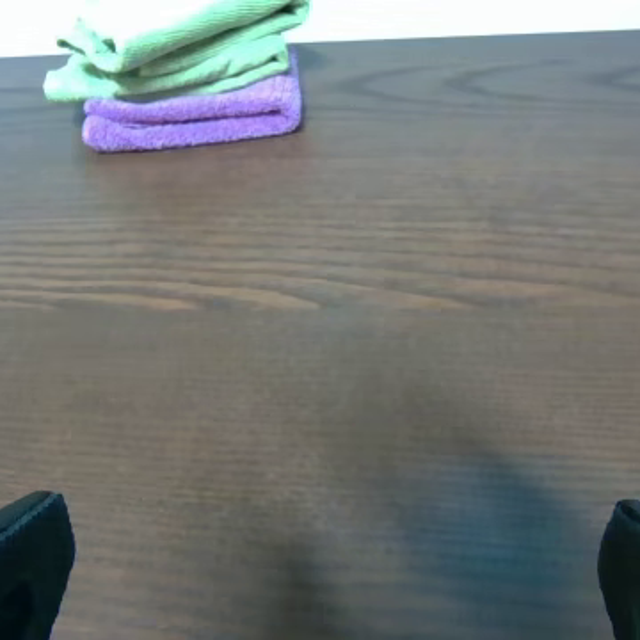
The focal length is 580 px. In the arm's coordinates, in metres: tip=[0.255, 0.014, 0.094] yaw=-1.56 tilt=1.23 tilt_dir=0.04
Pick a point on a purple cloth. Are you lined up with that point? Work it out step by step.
Purple cloth: pixel (253, 112)
Going straight down, the gripper lands: below the picture
Error right in the picture ~ -0.061 m
Error up in the picture ~ 0.344 m
Picture right, in the arm's axes = (cos(yaw), sin(yaw)) = (cos(-1.56), sin(-1.56)) = (0.011, -1.000)
Picture up, in the arm's axes = (-sin(yaw), cos(yaw)) = (1.000, 0.011)
Move = error right * picture right + error up * picture up = -0.061 * (0.011, -1.000) + 0.344 * (1.000, 0.011) = (0.343, 0.065) m
Goal = tip + move = (0.255, 0.014) + (0.343, 0.065) = (0.598, 0.079) m
Distance to move = sqrt(0.343**2 + 0.065**2) = 0.349 m
Lined up (within 0.02 m)? 0.349 >= 0.02, so no
